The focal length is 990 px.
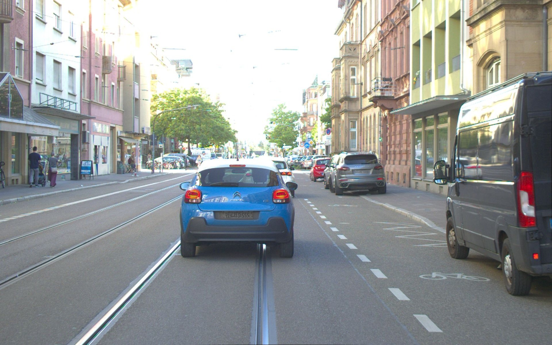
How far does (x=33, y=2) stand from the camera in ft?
152

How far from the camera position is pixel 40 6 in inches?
1860

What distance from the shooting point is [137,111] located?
3091 inches

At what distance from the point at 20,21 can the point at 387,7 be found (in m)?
23.7

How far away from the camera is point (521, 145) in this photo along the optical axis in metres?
10.7

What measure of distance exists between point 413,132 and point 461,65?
11.9 meters

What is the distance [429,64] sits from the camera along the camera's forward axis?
134 ft

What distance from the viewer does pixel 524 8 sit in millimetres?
23218

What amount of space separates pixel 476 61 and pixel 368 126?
35992 mm

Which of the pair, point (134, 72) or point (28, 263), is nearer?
point (28, 263)

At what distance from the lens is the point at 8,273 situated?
12604 mm

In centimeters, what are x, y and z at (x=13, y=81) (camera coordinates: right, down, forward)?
(-993, -330, 3752)

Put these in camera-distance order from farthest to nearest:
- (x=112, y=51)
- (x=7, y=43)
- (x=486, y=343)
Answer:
(x=112, y=51) > (x=7, y=43) > (x=486, y=343)

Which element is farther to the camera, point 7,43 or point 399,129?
point 399,129

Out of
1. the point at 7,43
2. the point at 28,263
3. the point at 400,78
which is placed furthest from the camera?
the point at 400,78

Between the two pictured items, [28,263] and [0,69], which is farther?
[0,69]

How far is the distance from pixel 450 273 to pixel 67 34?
43.5m

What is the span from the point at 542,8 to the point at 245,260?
40.0 ft

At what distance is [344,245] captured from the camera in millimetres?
16936

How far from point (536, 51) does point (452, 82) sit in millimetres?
12660

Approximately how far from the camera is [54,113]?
1991 inches

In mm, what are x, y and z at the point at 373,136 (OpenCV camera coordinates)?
(6745, -2201, 66790)

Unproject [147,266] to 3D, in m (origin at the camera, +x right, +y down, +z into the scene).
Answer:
(-1.73, 1.32, 13.48)
